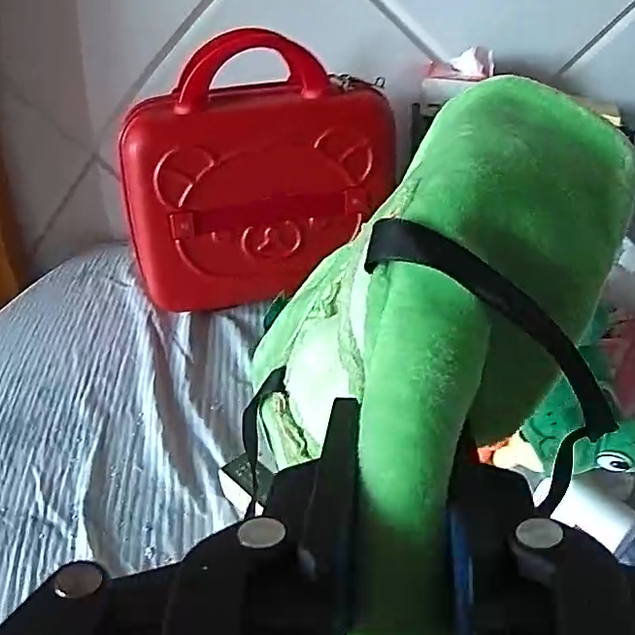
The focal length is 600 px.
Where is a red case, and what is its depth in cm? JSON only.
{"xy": [250, 193], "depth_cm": 59.4}
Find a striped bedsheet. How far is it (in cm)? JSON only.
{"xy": [27, 435], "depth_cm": 47.9}
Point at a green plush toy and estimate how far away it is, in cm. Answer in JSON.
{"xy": [475, 289], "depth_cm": 10.9}
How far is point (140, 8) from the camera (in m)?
0.687
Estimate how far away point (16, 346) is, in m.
0.596
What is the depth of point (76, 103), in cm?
73.1
